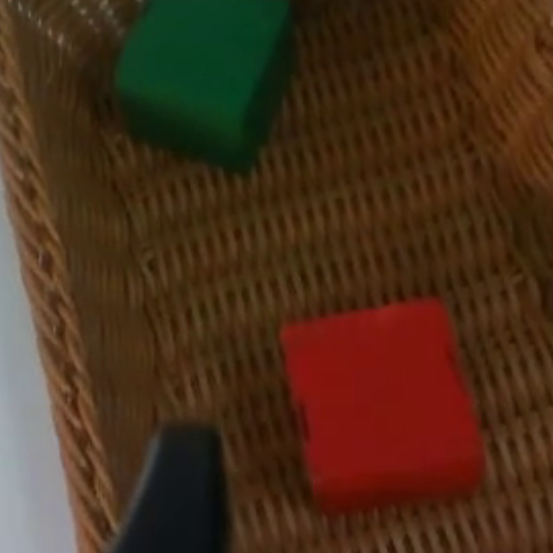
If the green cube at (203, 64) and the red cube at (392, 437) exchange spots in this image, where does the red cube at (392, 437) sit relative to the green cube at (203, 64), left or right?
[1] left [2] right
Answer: [1] left
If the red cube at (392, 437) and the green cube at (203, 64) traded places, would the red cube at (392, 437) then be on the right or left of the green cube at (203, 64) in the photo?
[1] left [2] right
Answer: [1] left
